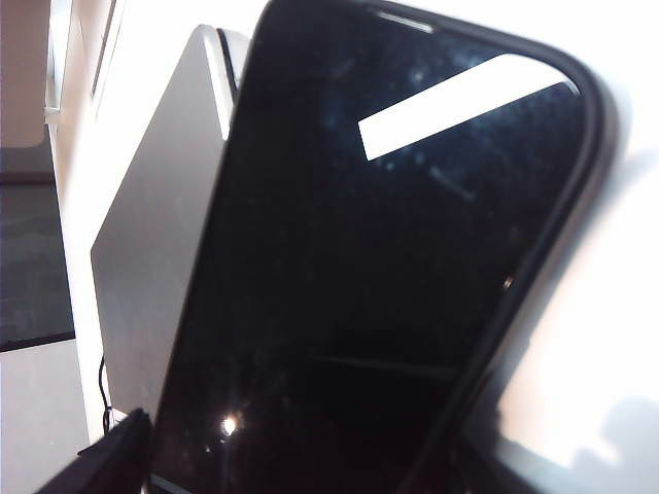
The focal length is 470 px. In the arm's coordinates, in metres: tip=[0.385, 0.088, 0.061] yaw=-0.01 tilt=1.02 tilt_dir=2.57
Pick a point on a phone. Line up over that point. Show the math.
Phone: at (391, 268)
Going straight down, the gripper lands at: (326, 417)
Gap right in the picture ≈ 0.016 m
Gap up in the picture ≈ 0.034 m
Picture right, in the arm's axes = (cos(yaw), sin(yaw)) = (cos(-0.01), sin(-0.01)) = (1.000, -0.010)
Picture up, in the arm's axes = (-sin(yaw), cos(yaw)) = (0.010, 1.000)
Move = gap right · picture right + gap up · picture up = 0.016 · (1.000, -0.010) + 0.034 · (0.010, 1.000) = (0.016, 0.034) m
Goal = tip + move = (0.385, 0.088) + (0.016, 0.034) = (0.401, 0.122) m
Length of the move = √(0.016² + 0.034²) = 0.038 m
Lined up to begin with (within 0.02 m)? 0.038 ≥ 0.02, so no
